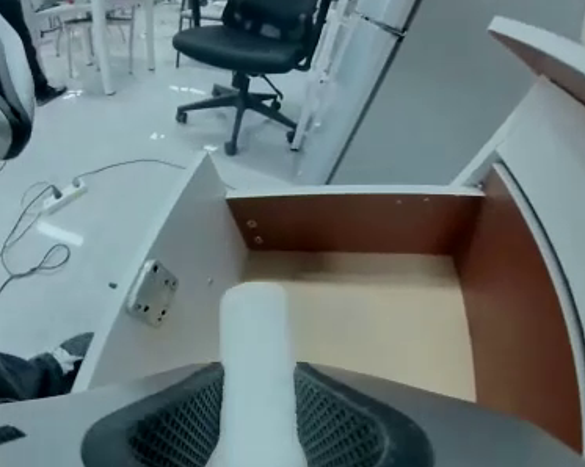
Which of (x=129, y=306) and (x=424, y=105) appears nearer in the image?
(x=129, y=306)

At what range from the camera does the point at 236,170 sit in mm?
1026

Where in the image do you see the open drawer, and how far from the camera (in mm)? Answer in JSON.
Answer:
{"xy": [396, 315], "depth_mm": 238}

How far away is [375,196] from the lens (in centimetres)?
22.1

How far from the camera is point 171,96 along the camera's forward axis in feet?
4.195

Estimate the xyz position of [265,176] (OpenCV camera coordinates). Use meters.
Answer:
(-0.118, -0.260, 1.050)

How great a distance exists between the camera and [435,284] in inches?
9.85

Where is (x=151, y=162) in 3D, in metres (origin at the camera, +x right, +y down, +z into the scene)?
(-0.624, -0.328, 0.930)

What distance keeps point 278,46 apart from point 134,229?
954 millimetres

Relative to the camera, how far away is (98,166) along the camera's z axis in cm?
84.1

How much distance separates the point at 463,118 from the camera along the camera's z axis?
50.0 cm

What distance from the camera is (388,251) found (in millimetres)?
279

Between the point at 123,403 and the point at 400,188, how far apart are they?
24.5 centimetres

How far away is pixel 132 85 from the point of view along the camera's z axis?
4.205 feet

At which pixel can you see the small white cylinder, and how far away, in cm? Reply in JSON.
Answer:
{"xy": [256, 347], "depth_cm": 9.8}

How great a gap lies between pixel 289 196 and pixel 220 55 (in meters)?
0.868

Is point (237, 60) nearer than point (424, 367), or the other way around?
point (424, 367)

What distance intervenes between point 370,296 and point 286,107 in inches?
57.67

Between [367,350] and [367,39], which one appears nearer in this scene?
[367,350]
